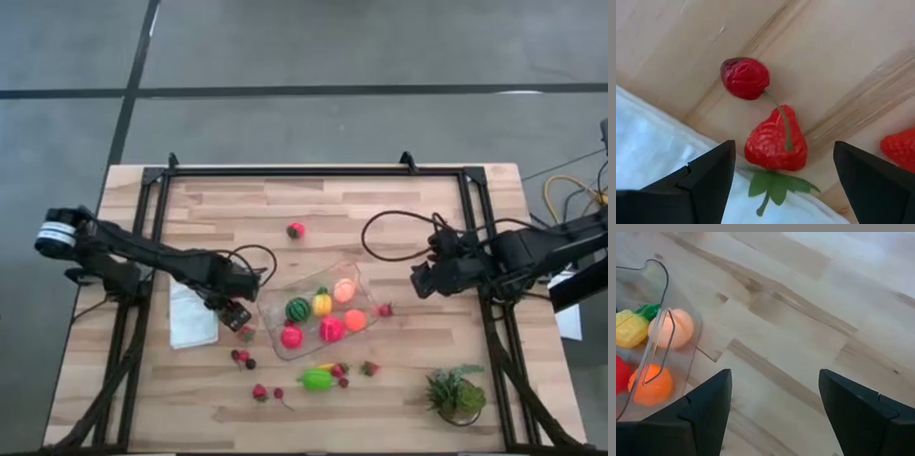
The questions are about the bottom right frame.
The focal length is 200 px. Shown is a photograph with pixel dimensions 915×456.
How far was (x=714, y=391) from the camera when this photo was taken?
0.253 feet

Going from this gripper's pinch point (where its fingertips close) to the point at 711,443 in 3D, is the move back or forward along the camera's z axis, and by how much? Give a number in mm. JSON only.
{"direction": "back", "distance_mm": 39}

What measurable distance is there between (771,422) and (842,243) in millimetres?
273

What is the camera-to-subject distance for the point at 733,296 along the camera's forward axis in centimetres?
30.1

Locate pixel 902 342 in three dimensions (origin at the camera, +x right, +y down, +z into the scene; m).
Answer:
(0.172, -0.002, 0.256)

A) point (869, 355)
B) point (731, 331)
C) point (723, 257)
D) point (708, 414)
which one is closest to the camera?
point (708, 414)

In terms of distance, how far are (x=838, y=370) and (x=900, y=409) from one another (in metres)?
0.197

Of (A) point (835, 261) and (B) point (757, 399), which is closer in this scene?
(B) point (757, 399)

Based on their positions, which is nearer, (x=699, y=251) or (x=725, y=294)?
(x=725, y=294)

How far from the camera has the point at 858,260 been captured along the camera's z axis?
11.43 inches

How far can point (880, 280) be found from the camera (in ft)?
0.914

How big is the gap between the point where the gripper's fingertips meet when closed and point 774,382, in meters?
0.157

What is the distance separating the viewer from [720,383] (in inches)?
3.37

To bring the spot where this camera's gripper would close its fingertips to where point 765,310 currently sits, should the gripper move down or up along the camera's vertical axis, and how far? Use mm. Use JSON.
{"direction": "up", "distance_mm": 66}

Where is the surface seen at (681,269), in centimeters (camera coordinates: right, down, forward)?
(-13.6, -12.2, 32.5)

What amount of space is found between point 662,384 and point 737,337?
11.2cm

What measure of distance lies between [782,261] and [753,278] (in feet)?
0.164

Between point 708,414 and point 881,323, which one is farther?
point 881,323

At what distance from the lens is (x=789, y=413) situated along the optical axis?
0.252 m

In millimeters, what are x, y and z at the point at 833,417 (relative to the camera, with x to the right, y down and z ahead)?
(32, 34, 95)

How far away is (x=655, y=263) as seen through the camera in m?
0.334

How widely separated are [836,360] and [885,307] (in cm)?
9.9

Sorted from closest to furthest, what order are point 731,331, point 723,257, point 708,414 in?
point 708,414 < point 731,331 < point 723,257

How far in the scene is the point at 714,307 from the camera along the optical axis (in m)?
0.300

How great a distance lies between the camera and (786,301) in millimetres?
288

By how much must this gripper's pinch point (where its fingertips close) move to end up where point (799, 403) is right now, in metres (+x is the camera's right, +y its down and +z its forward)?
(0.033, 0.056, 0.143)

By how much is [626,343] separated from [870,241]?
0.370 metres
